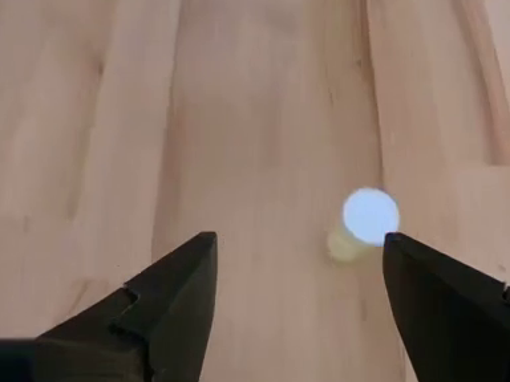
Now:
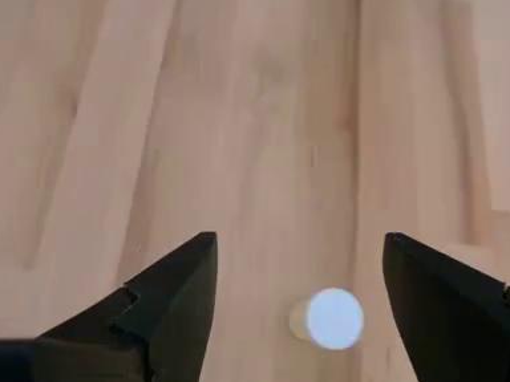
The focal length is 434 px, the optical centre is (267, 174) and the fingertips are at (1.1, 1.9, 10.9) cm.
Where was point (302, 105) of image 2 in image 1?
[315, 51]
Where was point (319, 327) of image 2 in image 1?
[355, 224]
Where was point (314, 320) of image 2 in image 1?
[349, 218]
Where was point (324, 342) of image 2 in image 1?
[363, 237]
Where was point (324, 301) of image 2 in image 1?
[358, 200]
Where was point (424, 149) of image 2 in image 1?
[440, 81]
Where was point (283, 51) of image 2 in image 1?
[292, 6]
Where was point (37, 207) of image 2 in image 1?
[74, 162]
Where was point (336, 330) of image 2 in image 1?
[373, 226]
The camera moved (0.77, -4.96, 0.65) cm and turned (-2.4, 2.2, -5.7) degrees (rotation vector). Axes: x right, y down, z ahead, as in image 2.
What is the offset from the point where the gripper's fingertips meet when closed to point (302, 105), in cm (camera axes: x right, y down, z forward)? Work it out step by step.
In image 1: (315, 51)
Lens distortion: small
With the camera's turn undone = (315, 51) rotated by (2.4, -2.2, 5.7) degrees = (312, 36)
Disparity in y = 36 - 105 = -69 px
Pixels from centre = 36 - 174 = -138 px
Depth = (focal length * move down - pixels from centre * move ahead) / disparity = (434 * (-4.96) - (-138) * 0.65) / (-69) = (-2152.64 - (-89.7)) / (-69) = -2062.94 / (-69) = 29.9 cm
Right of the camera = (x - centre x) * depth / focal length = (302 - 267) * 29.9 / 434 = 2.4 cm
Down from the camera = (y - centre y) * depth / focal length = (105 - 174) * 29.9 / 434 = -4.8 cm
Offset = (right, down, depth) - fingertips = (2.4, -4.8, 29.9) - (1.1, 1.9, 10.9) = (1.3, -6.7, 19.0) cm
Between the fingers? no
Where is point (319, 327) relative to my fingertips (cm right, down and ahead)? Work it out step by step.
In image 1: (355, 224)
Lens distortion: small
With the camera's turn undone = (355, 224) rotated by (2.4, -2.2, 5.7) degrees = (333, 213)
Disparity in y = 213 - 327 = -114 px
Pixels from centre = 213 - 174 = 39 px
Depth = (focal length * move down - pixels from centre * move ahead) / disparity = (434 * (-4.96) - 39 * 0.65) / (-114) = (-2152.64 - 25.35) / (-114) = -2177.99 / (-114) = 19.1 cm
Right of the camera = (x - centre x) * depth / focal length = (319 - 267) * 19.1 / 434 = 2.3 cm
Down from the camera = (y - centre y) * depth / focal length = (327 - 174) * 19.1 / 434 = 6.7 cm
Offset = (right, down, depth) - fingertips = (2.3, 6.7, 19.1) - (1.1, 1.9, 10.9) = (1.2, 4.8, 8.2) cm
Between the fingers? no
